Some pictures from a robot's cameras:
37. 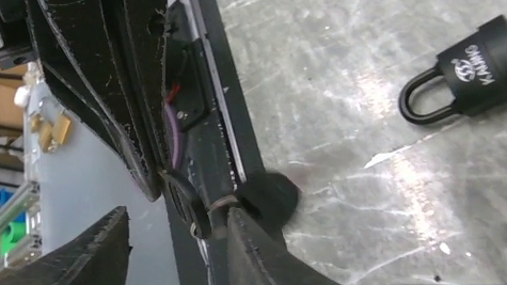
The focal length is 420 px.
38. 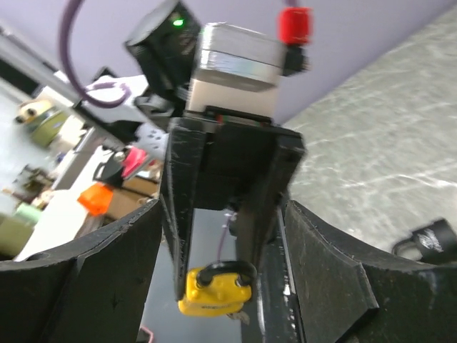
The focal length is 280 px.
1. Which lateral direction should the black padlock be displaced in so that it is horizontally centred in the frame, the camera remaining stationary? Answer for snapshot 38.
left
